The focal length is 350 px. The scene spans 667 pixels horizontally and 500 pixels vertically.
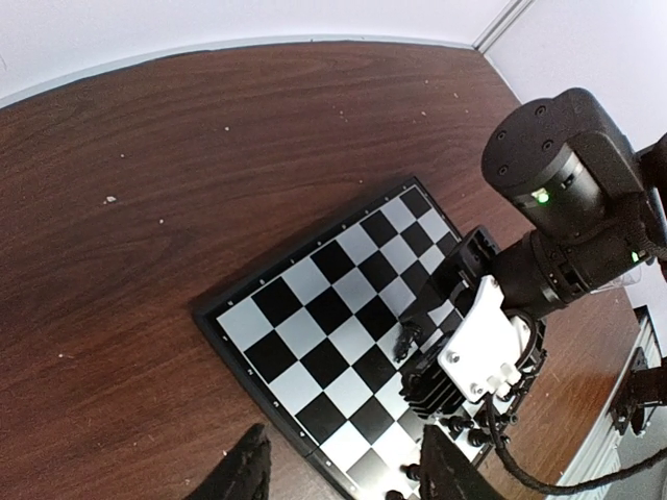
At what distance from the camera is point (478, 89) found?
0.569 m

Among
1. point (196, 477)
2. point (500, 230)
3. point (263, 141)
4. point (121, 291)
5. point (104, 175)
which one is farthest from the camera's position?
point (500, 230)

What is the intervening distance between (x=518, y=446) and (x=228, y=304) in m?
0.355

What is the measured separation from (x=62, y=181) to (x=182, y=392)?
0.728 ft

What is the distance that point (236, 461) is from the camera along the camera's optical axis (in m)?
0.070

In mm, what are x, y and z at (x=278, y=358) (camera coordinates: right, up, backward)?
(-50, -77, -263)

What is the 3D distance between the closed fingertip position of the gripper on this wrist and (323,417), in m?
0.182

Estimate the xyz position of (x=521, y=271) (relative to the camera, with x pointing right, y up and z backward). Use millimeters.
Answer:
(116, -7, -209)

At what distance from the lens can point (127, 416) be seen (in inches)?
8.49

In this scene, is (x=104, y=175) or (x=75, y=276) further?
(x=104, y=175)

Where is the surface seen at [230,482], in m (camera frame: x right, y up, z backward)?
(-0.024, -0.047, -0.062)

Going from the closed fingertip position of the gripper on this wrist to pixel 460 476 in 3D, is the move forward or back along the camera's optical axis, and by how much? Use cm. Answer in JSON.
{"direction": "back", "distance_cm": 2.9}

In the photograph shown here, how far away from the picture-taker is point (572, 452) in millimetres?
369

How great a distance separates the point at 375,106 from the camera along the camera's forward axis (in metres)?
0.431

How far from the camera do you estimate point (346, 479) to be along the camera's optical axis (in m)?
0.247

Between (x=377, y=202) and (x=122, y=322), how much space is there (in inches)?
10.33

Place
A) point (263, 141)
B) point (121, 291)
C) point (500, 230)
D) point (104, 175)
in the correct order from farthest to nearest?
point (500, 230) > point (263, 141) > point (104, 175) > point (121, 291)

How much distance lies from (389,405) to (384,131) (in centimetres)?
31.7

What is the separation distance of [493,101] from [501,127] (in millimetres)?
501

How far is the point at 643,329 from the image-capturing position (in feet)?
1.835

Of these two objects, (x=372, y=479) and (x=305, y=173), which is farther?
(x=305, y=173)

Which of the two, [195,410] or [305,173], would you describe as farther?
[305,173]

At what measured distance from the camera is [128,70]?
312mm

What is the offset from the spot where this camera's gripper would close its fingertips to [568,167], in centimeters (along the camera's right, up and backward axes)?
(10.1, 9.5, -4.0)

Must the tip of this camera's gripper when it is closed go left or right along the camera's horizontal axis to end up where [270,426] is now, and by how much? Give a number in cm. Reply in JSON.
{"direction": "left", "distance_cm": 5.9}

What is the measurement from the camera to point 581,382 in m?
0.417

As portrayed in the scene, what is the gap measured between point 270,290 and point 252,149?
152 millimetres
